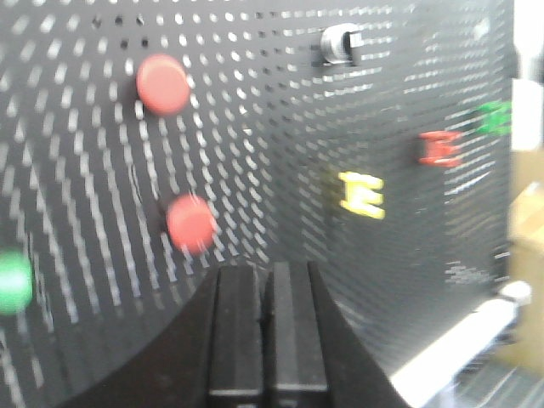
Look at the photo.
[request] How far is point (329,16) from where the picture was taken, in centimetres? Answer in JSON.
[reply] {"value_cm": 42.5}
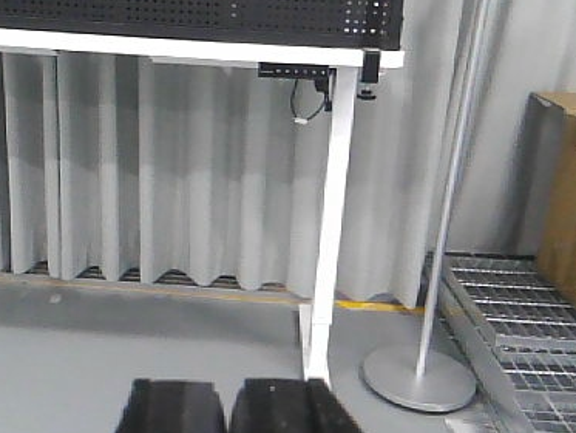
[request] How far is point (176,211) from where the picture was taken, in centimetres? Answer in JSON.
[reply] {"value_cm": 226.6}
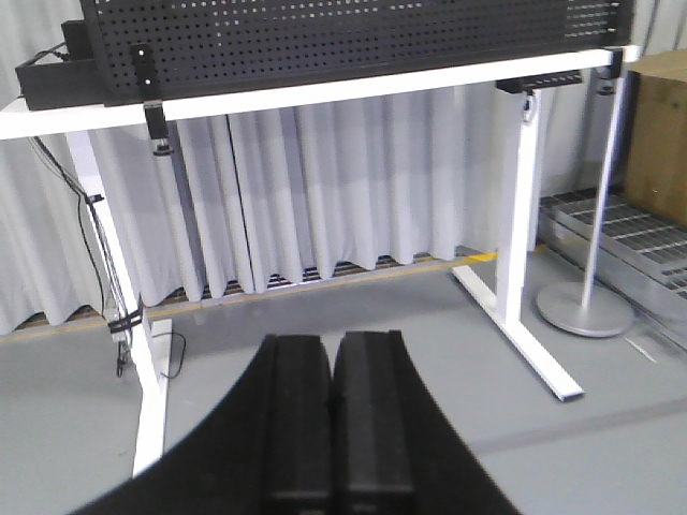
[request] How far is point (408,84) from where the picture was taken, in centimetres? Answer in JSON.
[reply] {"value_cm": 96.9}
